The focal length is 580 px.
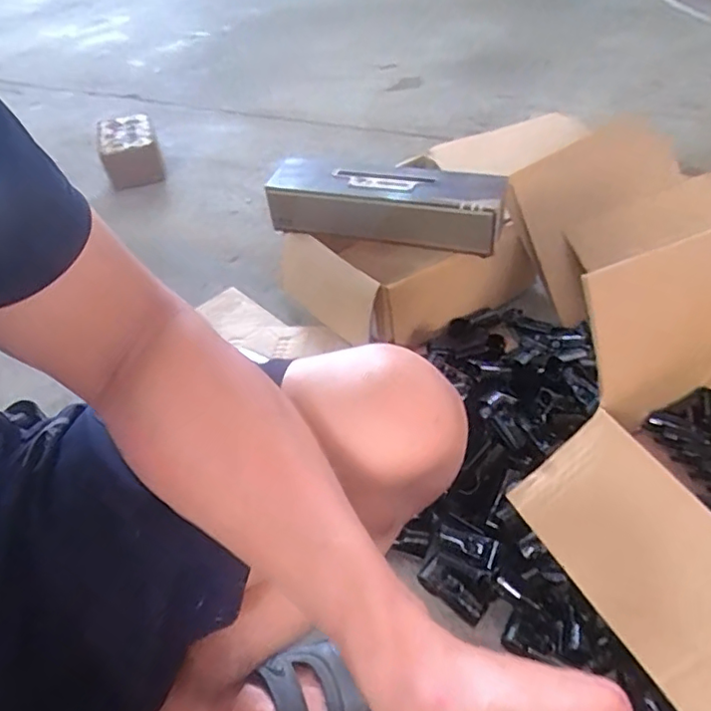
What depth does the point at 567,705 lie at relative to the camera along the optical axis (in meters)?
0.22

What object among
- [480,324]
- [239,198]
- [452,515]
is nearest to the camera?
[452,515]

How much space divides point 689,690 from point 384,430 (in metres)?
0.38

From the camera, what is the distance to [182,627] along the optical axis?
0.41 metres

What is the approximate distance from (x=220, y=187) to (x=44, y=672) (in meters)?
1.32

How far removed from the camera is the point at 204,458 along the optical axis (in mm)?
322

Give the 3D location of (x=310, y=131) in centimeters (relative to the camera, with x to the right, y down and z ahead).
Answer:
(-12.9, -63.6, 165.5)

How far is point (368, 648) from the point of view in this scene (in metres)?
0.26

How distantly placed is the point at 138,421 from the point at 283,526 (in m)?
0.11

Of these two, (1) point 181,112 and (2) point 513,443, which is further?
(1) point 181,112

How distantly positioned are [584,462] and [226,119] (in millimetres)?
1652

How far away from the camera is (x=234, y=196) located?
1.47 metres

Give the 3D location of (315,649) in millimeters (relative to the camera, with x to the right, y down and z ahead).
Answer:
(-43, 311, 615)

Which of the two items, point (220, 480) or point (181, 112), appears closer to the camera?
point (220, 480)

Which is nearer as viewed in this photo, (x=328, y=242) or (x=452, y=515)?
(x=452, y=515)

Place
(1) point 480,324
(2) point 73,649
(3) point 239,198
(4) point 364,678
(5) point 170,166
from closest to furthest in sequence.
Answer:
(4) point 364,678 < (2) point 73,649 < (1) point 480,324 < (3) point 239,198 < (5) point 170,166

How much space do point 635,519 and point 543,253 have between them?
0.55 metres

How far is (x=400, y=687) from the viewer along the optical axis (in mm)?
246

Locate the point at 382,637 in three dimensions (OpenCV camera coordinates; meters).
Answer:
(0.012, 0.128, 0.263)

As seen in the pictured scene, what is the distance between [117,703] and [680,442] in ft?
2.17

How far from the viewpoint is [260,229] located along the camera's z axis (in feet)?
4.35

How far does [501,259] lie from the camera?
101.9cm

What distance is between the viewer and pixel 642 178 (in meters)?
1.01
